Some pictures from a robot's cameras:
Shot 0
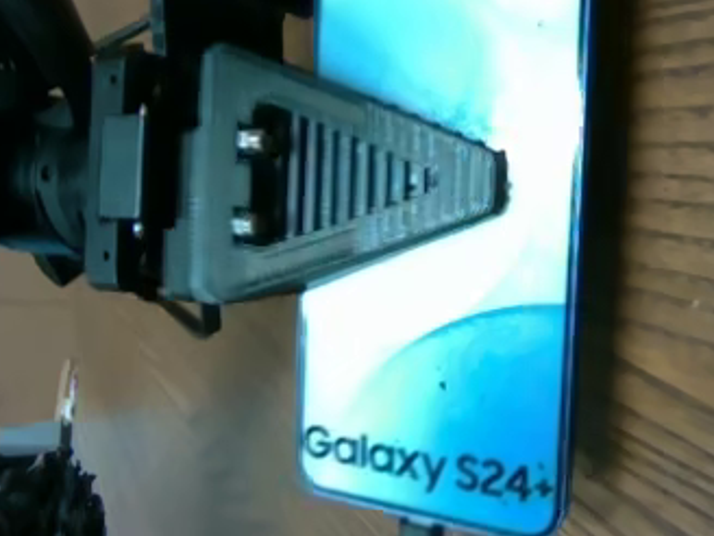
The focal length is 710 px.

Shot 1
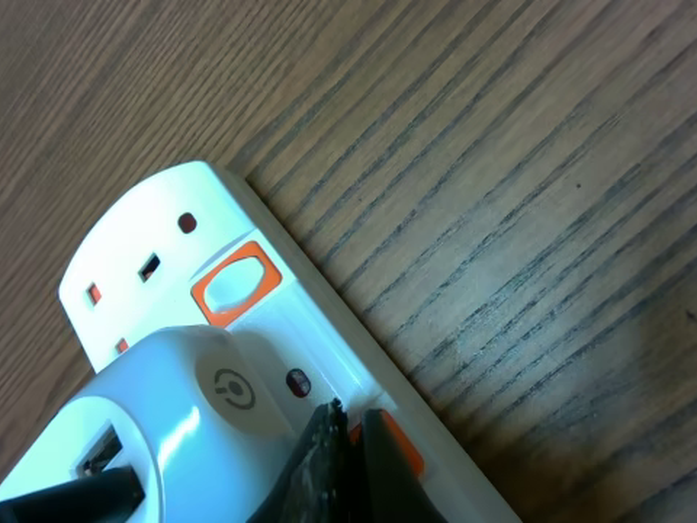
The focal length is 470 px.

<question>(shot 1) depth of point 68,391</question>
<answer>18 cm</answer>
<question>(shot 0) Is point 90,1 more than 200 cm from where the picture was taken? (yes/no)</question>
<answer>no</answer>
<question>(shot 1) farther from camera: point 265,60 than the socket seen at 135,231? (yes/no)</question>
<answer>yes</answer>
